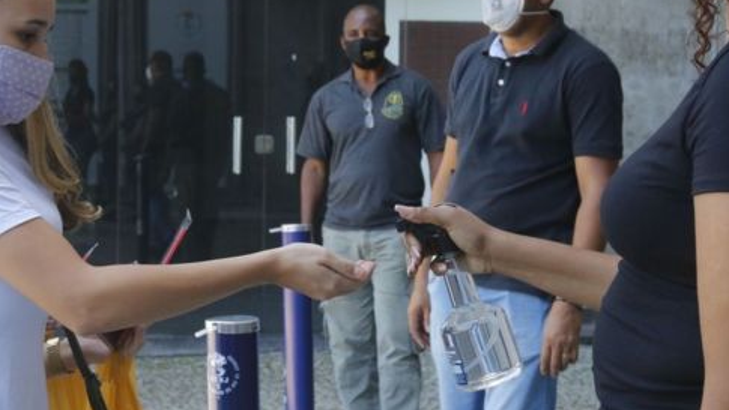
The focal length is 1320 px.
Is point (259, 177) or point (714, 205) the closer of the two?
point (714, 205)

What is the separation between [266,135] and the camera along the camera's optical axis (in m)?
8.95

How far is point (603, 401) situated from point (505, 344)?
1.60 m

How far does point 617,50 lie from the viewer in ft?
27.8

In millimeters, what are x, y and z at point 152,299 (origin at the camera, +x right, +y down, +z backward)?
(-360, 161, -2253)

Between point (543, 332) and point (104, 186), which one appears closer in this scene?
point (543, 332)

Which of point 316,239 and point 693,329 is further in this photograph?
point 316,239

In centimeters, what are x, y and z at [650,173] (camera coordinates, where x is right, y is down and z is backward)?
(40, -4, -183)

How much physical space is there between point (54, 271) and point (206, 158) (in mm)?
6783

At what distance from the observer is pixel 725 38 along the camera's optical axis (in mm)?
2260

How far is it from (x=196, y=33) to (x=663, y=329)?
23.8 ft

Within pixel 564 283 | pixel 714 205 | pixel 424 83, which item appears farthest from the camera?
pixel 424 83

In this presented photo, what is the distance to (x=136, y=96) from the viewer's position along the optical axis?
8.72 metres

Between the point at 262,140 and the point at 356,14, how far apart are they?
214 centimetres

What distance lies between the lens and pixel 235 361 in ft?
12.8

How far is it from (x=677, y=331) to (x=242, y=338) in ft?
7.19

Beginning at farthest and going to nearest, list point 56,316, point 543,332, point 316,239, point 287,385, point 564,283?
point 316,239, point 287,385, point 543,332, point 564,283, point 56,316

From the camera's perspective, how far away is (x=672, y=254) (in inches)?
71.5

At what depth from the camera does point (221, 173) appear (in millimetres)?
8958

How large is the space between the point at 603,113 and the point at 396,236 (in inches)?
95.5

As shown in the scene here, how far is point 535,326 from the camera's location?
160 inches

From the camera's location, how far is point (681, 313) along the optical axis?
1.85 m

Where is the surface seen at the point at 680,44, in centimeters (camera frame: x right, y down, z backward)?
(205, -104, -852)
